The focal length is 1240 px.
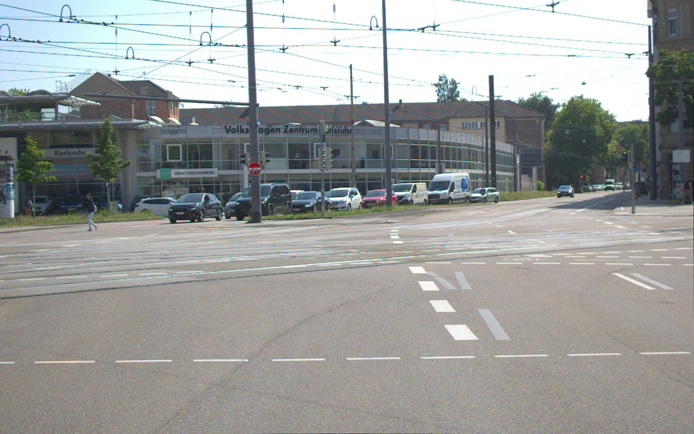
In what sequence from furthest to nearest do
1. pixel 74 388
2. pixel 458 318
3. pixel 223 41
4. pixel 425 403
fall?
pixel 223 41 → pixel 458 318 → pixel 74 388 → pixel 425 403

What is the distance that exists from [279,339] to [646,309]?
18.0ft

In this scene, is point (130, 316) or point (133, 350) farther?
point (130, 316)

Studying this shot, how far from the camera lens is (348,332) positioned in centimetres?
1372

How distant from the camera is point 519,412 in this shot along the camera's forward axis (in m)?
8.69

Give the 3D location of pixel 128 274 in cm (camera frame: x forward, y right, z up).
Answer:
(2233, -390, -110)

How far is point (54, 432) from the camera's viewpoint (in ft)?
26.0

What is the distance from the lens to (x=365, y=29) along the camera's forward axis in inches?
1200

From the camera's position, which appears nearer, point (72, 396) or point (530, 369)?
point (72, 396)

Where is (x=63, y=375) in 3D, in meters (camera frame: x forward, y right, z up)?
(10.45, -2.37, -1.36)

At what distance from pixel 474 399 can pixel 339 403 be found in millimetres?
1018

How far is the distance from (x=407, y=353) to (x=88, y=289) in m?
8.27

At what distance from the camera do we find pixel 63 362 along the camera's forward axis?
36.6 ft

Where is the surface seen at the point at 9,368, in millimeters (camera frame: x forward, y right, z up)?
(10843, -2932, -1355)

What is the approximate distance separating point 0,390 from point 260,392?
6.64ft

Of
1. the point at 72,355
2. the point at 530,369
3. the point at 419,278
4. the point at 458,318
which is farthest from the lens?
the point at 419,278

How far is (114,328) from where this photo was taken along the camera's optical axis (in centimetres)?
1398

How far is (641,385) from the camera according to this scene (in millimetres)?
9952

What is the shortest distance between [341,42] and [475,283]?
15.6 metres

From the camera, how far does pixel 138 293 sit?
18.3m

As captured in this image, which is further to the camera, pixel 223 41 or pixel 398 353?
pixel 223 41

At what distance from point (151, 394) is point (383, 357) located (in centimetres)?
286

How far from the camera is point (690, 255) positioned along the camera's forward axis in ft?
85.3
